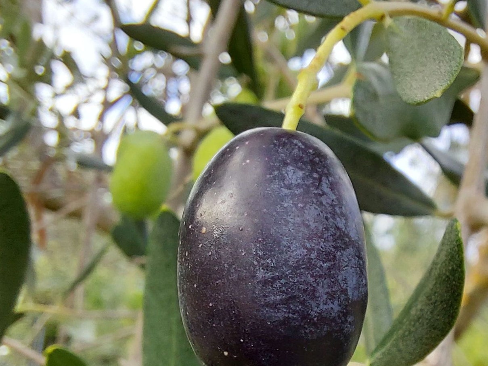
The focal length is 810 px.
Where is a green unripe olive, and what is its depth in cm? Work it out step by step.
Pixel: (141, 174)
Opposite edges: (135, 218), (146, 132)
Apparent size = √((146 − 135)² + (218 − 132)²) = 87 px
Actual size ≈ 1.7 cm
Depth = focal length × actual size ÷ apparent size = 810 × 1.7 ÷ 87 = 15.8 cm
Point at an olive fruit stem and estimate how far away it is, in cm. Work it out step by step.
Pixel: (350, 26)
Opposite edges: (286, 106), (458, 20)
Apparent size = √((458 − 286)² + (106 − 20)²) = 192 px
Actual size ≈ 2.2 cm
Depth = focal length × actual size ÷ apparent size = 810 × 2.2 ÷ 192 = 9.3 cm
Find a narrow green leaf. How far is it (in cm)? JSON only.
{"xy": [167, 345], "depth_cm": 11.1}
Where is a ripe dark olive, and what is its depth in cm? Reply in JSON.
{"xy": [274, 268], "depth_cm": 8.0}
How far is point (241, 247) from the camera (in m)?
0.081
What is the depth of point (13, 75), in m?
0.164
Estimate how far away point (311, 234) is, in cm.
8.1
